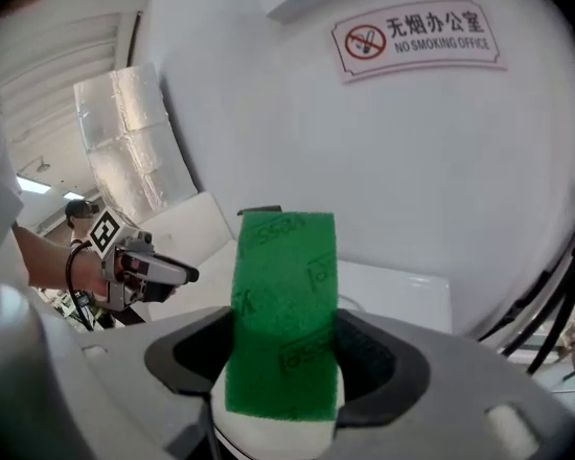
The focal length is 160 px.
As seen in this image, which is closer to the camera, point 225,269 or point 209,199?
point 225,269

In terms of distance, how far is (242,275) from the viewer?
0.11 metres

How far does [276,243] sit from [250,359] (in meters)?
0.09

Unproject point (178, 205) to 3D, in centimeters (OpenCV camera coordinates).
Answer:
(-43.2, -9.7, 54.6)

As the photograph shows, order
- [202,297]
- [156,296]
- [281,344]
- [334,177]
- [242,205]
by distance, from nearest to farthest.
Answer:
1. [281,344]
2. [156,296]
3. [334,177]
4. [202,297]
5. [242,205]

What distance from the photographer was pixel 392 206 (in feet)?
0.84

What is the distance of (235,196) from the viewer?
1.755 ft

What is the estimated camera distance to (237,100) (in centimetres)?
33.1

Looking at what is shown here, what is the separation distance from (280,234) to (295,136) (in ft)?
0.92

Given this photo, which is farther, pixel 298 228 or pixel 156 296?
pixel 156 296

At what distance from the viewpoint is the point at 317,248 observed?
113 millimetres

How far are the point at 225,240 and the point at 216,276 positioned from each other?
21.6cm

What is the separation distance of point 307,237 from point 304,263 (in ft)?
0.06

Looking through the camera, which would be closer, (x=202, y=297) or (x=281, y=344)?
(x=281, y=344)

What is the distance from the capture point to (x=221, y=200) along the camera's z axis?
2.004 ft

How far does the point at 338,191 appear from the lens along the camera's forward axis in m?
0.32

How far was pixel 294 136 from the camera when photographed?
309 millimetres

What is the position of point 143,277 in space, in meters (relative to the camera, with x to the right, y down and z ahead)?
(-0.212, 0.071, 0.179)

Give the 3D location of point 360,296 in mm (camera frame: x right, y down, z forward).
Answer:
(145, 132, 287)

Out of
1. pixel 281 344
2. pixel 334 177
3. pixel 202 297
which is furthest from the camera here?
pixel 202 297

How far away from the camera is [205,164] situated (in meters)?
0.55

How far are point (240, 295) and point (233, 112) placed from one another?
1.506 feet

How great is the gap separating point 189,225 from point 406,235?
2.239 ft
